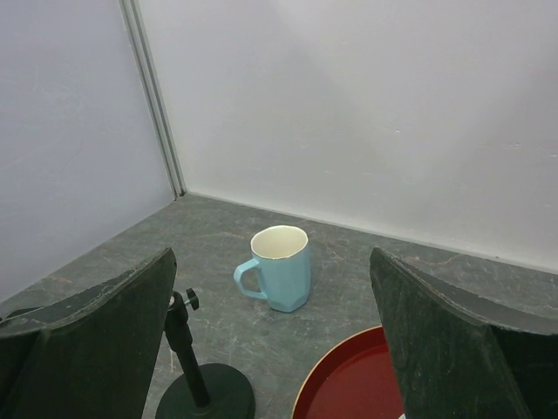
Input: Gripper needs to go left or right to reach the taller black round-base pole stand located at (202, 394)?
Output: left
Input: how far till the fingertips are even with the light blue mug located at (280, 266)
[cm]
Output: about 15.6 cm
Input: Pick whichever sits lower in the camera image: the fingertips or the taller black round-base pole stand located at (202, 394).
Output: the taller black round-base pole stand located at (202, 394)
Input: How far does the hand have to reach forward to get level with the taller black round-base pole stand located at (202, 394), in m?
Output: about 0.007 m
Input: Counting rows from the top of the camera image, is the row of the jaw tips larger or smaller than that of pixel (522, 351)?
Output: smaller
